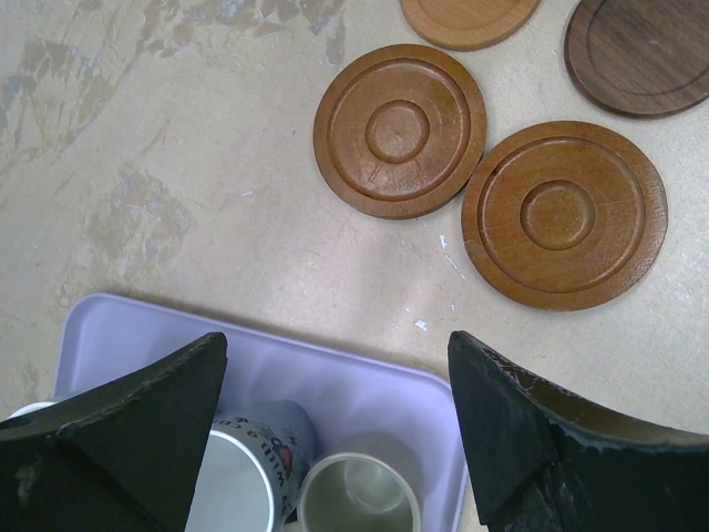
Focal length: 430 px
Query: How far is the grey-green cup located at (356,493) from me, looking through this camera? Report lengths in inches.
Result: 10.5
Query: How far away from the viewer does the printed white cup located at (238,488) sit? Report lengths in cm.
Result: 24.6
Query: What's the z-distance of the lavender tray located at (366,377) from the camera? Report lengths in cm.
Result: 27.7
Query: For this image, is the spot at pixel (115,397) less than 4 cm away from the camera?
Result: No
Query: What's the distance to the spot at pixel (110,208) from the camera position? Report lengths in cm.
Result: 33.4
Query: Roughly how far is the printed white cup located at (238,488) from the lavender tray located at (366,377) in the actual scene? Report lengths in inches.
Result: 3.9
